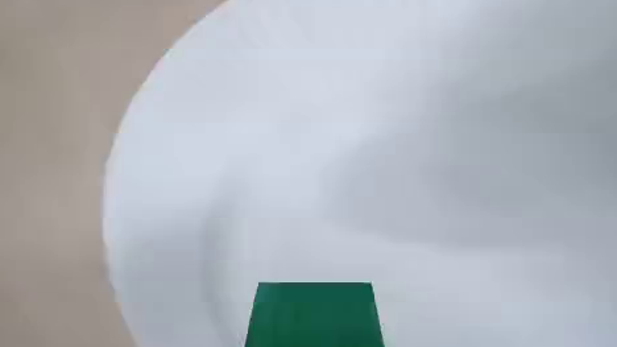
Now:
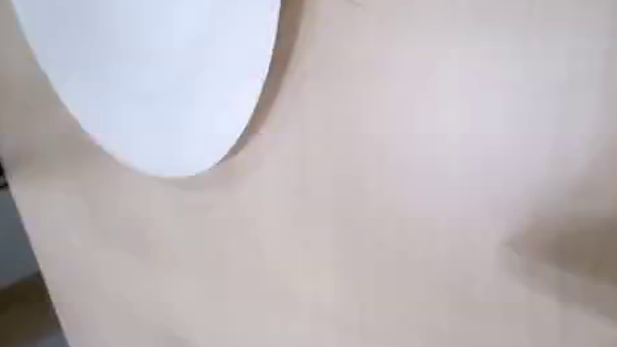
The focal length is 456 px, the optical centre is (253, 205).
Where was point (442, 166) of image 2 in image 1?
out of view
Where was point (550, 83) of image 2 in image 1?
out of view
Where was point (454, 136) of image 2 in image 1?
out of view
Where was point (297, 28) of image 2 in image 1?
out of view
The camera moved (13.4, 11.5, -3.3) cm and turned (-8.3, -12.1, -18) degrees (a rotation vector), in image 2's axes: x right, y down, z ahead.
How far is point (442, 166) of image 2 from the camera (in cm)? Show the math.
Same point in image 1: out of view, so can't triangulate
Depth by eye ~ 10.9 cm
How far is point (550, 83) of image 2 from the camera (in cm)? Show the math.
Same point in image 1: out of view, so can't triangulate
Depth by eye ~ 8.8 cm
